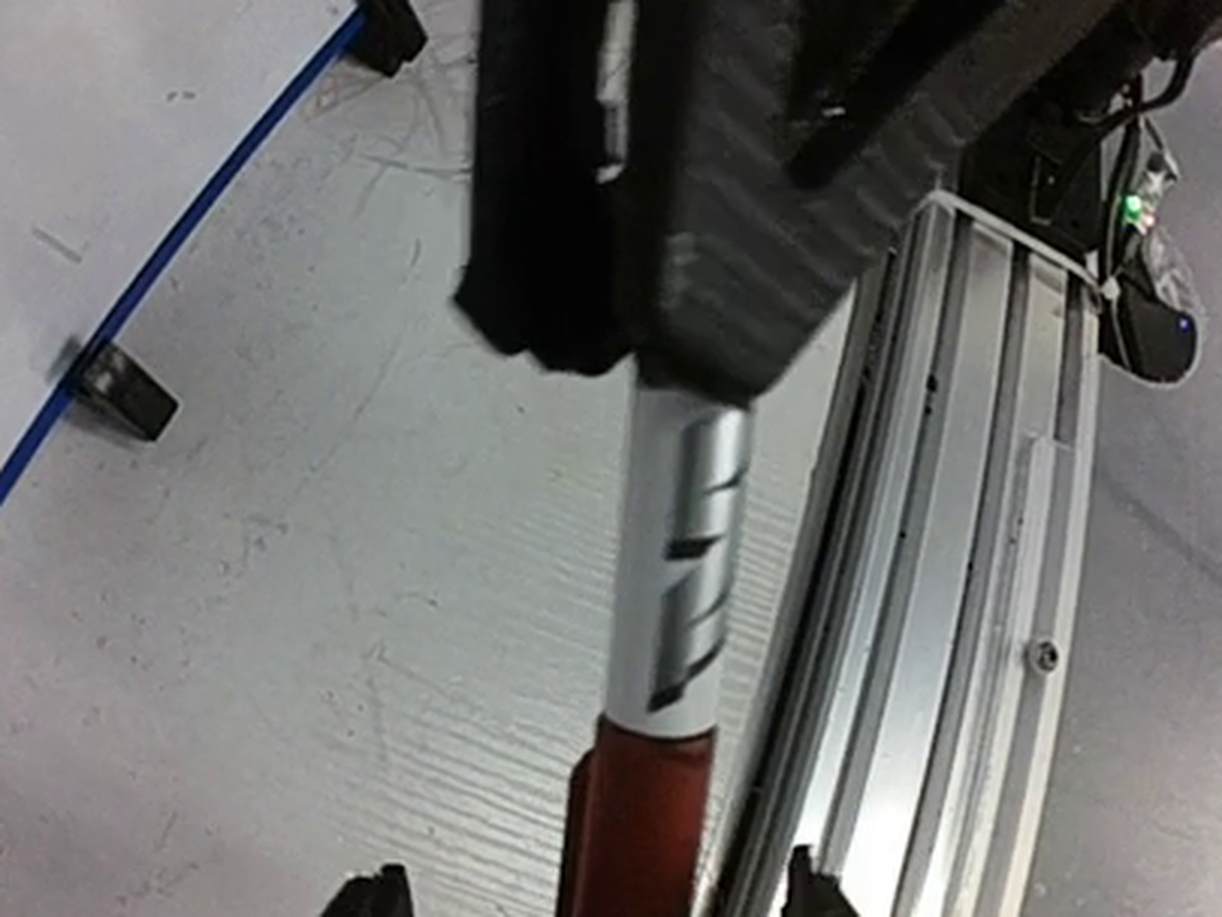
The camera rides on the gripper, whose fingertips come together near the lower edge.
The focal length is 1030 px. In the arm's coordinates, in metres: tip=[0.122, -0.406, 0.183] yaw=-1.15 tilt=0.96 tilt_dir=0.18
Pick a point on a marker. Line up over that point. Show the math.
Marker: at (674, 565)
Going straight down, the gripper lands at: (604, 914)
Error right in the picture ≈ -0.005 m, after correcting for the viewing angle (in raw pixels, the point is right of the landing spot)
Error up in the picture ≈ 0.028 m
Picture right, in the arm's axes = (cos(yaw), sin(yaw)) = (cos(-1.15), sin(-1.15)) = (0.408, -0.913)
Picture up, in the arm's axes = (-sin(yaw), cos(yaw)) = (0.913, 0.408)
Move = error right · picture right + error up · picture up = -0.005 · (0.408, -0.913) + 0.028 · (0.913, 0.408) = (0.024, 0.016) m
Target = tip + move = (0.122, -0.406) + (0.024, 0.016) = (0.146, -0.390) m
Length of the move = √(0.024² + 0.016²) = 0.029 m
Lined up before moving (within 0.02 m)? 0.029 ≥ 0.02, so no
